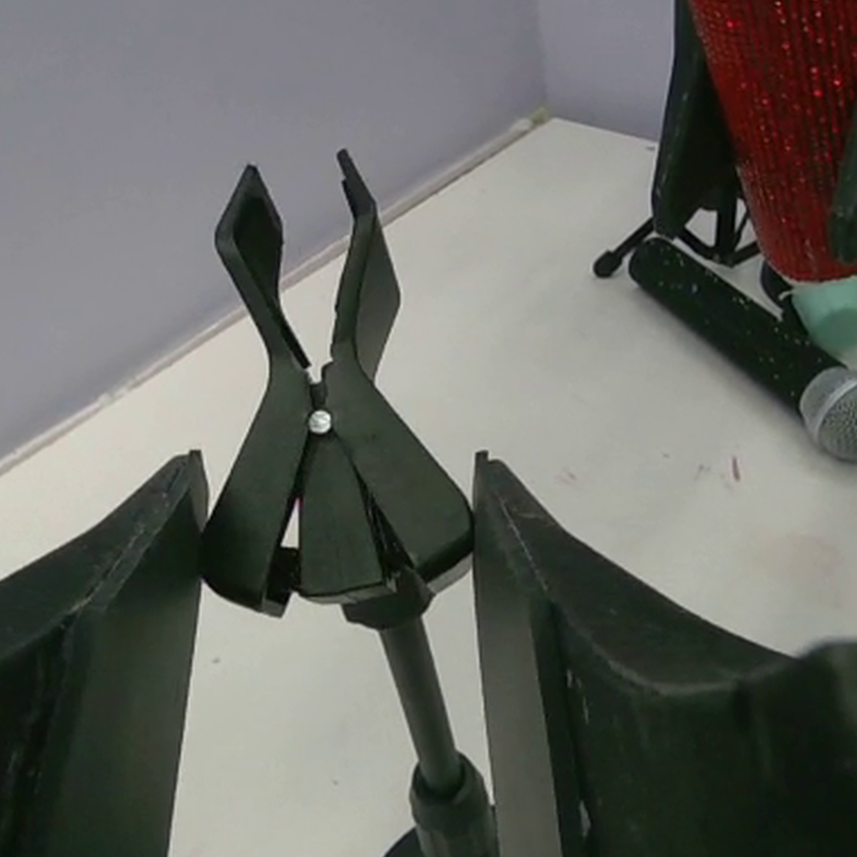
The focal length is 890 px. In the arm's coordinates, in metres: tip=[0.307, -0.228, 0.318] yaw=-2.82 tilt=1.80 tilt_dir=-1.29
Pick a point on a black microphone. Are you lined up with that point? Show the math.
Black microphone: at (851, 408)
Spot straight below the gripper: (343, 484)
Offset right in the image ~ 0.225 m
Offset up in the image ~ 0.269 m
Image right, in the arm's axes = (cos(yaw), sin(yaw)) = (cos(-2.82), sin(-2.82)) = (-0.949, -0.316)
Image up, in the arm's axes = (-sin(yaw), cos(yaw)) = (0.316, -0.949)
Move = offset right * image right + offset up * image up = 0.225 * (-0.949, -0.316) + 0.269 * (0.316, -0.949) = (-0.129, -0.326) m
Target = tip + move = (0.307, -0.228) + (-0.129, -0.326) = (0.178, -0.554) m
Length of the move = sqrt((-0.129)**2 + (-0.326)**2) = 0.351 m
Lined up (within 0.02 m)? 0.351 >= 0.02, so no
